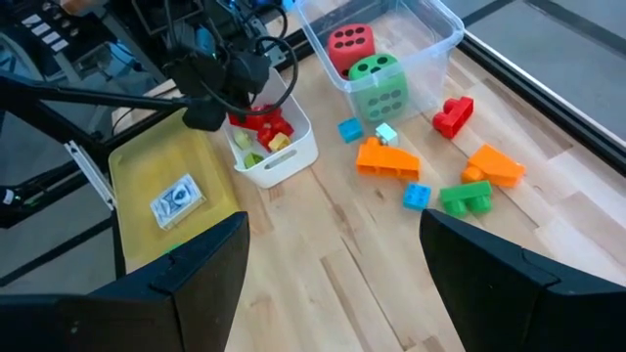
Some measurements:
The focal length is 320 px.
If the small blue block seen at (416, 198) is the target, which direction of camera turn would worsen the aim, right or left?
A. right B. left
B

Should someone push the green die seen at (381, 99) leftward, as the camera sees it, to bring it within the gripper's reach?
A. no B. yes
B

Relative to the small blue block seen at (416, 198), does the gripper go away from or toward it when sliding slightly right in the camera's view?
A. away from B. toward
B

Rotate this image 180 degrees: would the green die seen at (381, 99) then appear lower than the small blue block seen at (416, 198)?
A. yes B. no
A

